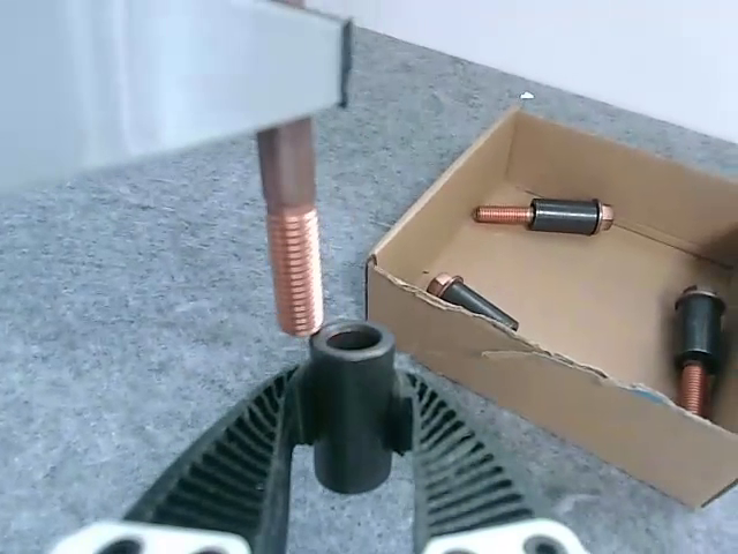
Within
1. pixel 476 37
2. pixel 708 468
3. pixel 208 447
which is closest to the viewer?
pixel 208 447

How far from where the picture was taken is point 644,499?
198 millimetres

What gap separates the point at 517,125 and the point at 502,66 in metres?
0.178

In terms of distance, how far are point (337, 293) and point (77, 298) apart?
124mm

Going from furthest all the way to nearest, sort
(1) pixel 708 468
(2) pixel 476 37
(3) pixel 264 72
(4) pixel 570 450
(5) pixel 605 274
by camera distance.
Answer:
(2) pixel 476 37 > (5) pixel 605 274 > (4) pixel 570 450 > (1) pixel 708 468 > (3) pixel 264 72

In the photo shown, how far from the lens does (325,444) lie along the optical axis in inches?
4.53

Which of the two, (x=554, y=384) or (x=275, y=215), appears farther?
(x=554, y=384)

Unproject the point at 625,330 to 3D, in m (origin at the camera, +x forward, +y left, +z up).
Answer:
(0.252, -0.118, -0.026)

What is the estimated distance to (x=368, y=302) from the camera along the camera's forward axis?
0.228 meters

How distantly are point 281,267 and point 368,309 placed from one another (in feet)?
0.424

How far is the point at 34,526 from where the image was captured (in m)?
0.179

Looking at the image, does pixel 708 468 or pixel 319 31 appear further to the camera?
pixel 708 468

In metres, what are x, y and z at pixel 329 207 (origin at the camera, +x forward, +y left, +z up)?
(0.311, 0.032, 0.042)

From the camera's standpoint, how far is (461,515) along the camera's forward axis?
0.080 metres

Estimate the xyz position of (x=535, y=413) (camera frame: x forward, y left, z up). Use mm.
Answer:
(212, -62, -55)

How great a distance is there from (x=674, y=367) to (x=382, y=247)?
0.146 meters

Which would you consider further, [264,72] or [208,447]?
[208,447]

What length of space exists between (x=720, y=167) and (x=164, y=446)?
0.379m

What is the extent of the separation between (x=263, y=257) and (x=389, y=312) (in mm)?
91

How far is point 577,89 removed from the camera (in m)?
0.427

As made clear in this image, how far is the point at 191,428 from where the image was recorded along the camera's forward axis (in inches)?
8.18

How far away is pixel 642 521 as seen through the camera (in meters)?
0.192

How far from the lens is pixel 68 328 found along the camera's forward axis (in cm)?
23.9
